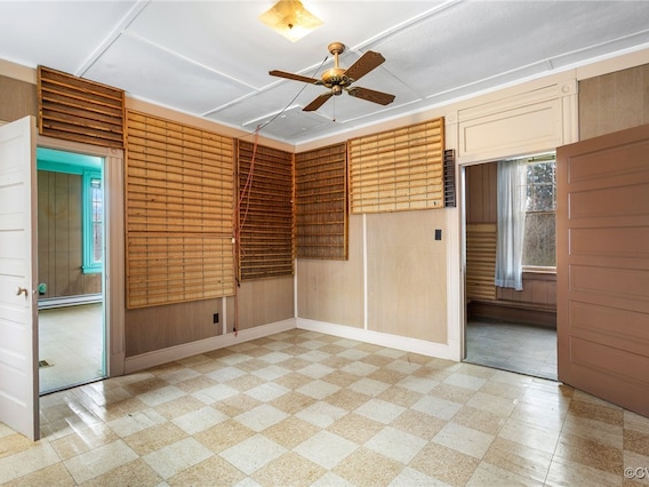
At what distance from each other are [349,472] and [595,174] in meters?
3.05

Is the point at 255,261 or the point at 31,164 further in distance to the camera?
the point at 255,261

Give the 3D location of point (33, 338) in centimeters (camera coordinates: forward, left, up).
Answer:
(246, 200, -66)

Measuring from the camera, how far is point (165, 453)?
2.32 metres

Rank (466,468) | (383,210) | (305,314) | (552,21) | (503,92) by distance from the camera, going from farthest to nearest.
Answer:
(305,314), (383,210), (503,92), (552,21), (466,468)

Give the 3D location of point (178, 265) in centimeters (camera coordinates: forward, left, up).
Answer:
(419, 172, -26)

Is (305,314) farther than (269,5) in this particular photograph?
Yes

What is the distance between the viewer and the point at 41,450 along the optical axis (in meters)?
2.37

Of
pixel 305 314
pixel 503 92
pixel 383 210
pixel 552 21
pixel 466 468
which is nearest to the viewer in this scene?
pixel 466 468

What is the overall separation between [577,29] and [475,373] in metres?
3.17

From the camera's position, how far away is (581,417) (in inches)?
106

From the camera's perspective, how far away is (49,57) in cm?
305

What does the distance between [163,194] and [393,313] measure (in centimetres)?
315

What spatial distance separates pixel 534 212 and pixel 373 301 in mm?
3204

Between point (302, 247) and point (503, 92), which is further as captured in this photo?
point (302, 247)

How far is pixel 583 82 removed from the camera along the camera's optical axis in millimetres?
3204

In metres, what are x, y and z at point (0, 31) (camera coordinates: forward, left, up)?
(2.68, 2.43, 1.59)

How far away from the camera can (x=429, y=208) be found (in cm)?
420

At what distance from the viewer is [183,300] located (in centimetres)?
423

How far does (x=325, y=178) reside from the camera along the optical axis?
17.3ft

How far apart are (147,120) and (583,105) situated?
441cm

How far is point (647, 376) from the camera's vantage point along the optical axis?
2.65m

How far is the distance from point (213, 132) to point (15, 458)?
143 inches
